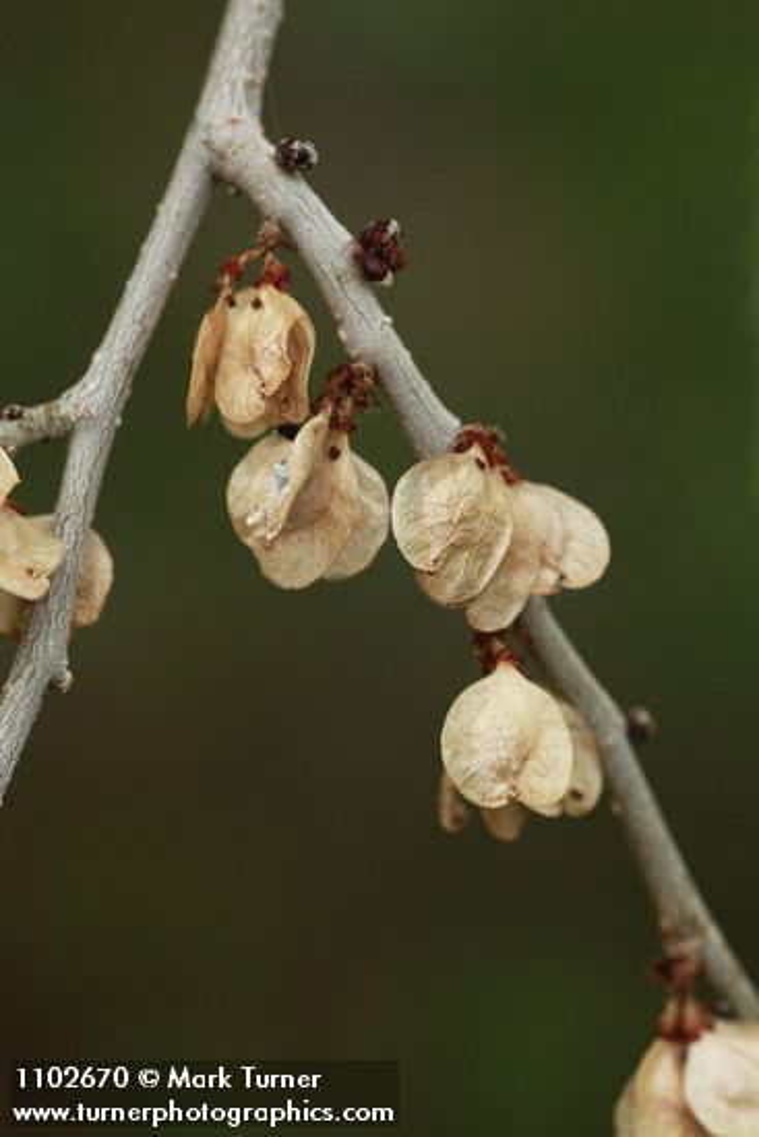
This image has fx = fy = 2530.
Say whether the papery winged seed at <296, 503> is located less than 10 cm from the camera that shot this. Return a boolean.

False

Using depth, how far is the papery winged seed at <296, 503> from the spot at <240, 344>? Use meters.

Around 0.015 m, point to point.

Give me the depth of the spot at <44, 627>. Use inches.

I'd say 8.1 in.

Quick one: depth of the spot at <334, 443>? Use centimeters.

21.8 cm or so.

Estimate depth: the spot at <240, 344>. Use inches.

Depth: 8.6 in.

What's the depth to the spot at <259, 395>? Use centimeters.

Close to 21.6 cm.

